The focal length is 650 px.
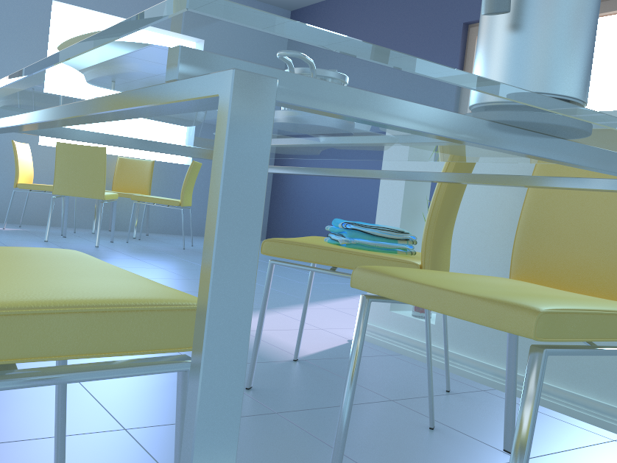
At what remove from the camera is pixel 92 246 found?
4.50 metres

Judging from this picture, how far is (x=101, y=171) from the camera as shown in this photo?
14.8ft

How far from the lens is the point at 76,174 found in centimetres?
451

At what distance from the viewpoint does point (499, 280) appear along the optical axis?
1.21 meters

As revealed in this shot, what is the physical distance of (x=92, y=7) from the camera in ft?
19.1

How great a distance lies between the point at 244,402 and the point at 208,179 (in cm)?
530

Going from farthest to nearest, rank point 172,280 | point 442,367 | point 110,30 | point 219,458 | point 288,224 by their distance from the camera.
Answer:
point 288,224 > point 172,280 > point 442,367 > point 110,30 > point 219,458

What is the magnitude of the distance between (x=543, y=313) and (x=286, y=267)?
382 centimetres

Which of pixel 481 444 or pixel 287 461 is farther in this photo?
pixel 481 444

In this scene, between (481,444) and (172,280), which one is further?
(172,280)

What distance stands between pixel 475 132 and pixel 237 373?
1.16 feet

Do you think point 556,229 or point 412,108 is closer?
point 412,108

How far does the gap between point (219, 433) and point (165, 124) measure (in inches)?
28.5

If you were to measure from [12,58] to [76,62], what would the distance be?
5588 mm

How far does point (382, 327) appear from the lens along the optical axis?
2340mm

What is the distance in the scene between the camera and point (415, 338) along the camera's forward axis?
2204 mm

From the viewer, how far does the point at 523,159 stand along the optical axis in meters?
0.98

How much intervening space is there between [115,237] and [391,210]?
12.0 feet

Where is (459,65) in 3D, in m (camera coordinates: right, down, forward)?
(1.17, -1.28, 5.06)

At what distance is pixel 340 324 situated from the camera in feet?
8.73

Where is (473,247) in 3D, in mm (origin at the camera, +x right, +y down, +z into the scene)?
(510, 50, 2032)

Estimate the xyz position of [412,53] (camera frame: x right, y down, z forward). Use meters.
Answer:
(0.87, -1.49, 5.47)

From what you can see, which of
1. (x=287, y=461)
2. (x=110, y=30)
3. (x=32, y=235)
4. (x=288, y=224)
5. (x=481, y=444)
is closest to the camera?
(x=110, y=30)
